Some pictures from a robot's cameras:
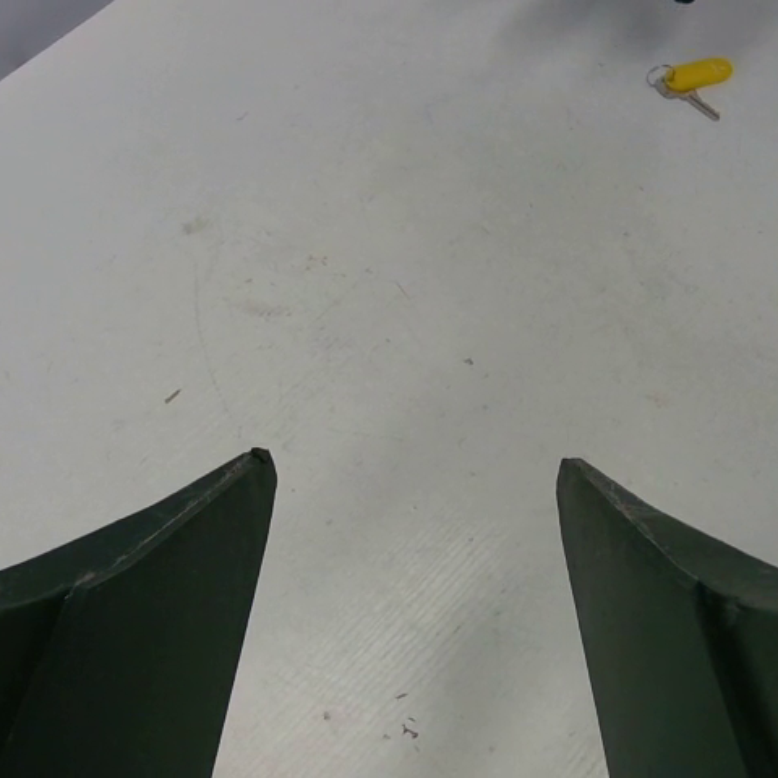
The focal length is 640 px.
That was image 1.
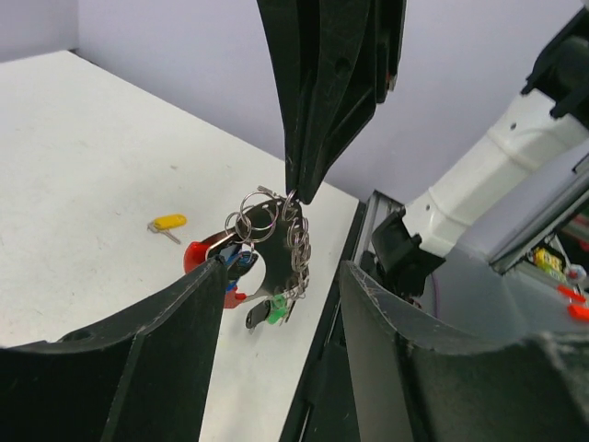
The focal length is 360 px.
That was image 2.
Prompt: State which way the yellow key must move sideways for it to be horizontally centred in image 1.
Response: left

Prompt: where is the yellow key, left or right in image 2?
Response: left

